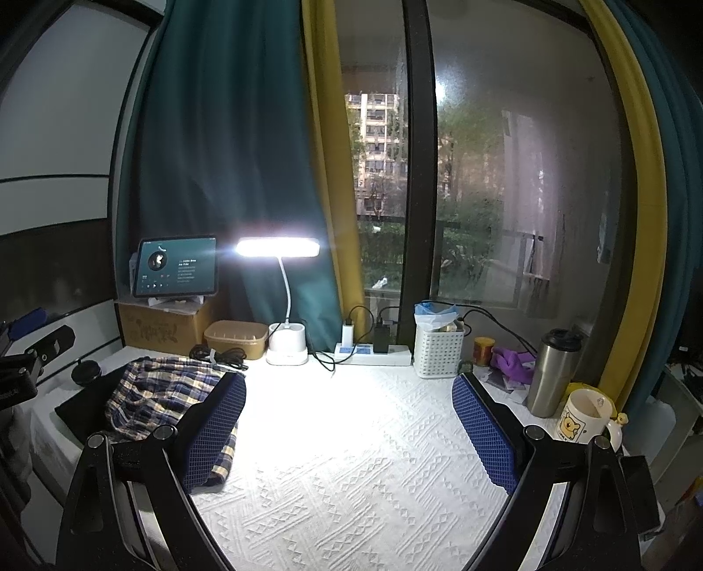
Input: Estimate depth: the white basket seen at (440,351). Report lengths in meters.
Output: It's about 0.486 m away.
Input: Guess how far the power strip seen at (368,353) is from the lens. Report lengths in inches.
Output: 23.2 in from the camera.
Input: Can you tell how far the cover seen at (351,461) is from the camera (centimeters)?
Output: 32.6 cm, roughly.
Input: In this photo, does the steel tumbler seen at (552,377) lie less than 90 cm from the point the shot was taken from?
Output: yes
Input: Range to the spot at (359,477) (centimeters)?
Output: I'd estimate 29.8 cm.
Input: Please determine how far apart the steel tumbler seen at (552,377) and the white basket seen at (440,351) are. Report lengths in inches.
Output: The distance is about 8.8 in.
